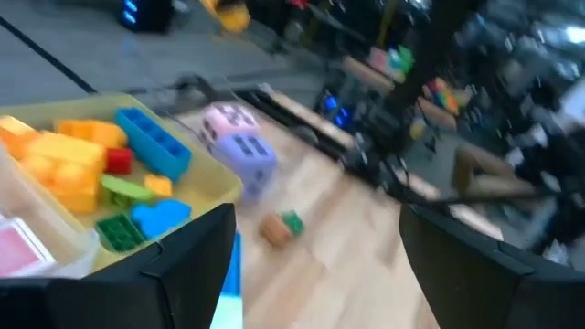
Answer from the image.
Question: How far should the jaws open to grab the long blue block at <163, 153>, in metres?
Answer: 0.057 metres

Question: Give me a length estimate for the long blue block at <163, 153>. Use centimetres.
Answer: 13.0 centimetres

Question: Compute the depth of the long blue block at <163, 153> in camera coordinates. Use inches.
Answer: 15.9 inches

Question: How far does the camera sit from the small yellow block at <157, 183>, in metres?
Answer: 0.399 metres

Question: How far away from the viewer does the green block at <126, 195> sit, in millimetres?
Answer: 352 millimetres

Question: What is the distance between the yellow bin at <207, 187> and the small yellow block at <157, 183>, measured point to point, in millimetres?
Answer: 68 millimetres

